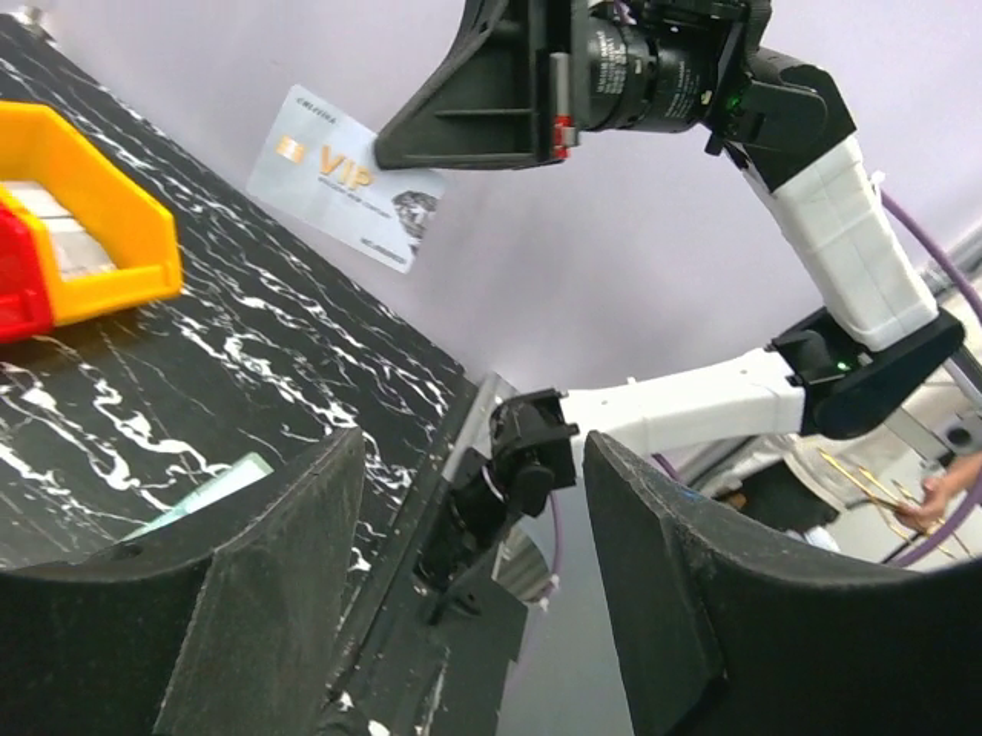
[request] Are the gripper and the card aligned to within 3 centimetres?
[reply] no
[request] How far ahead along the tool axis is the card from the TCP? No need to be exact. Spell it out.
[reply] seventeen centimetres
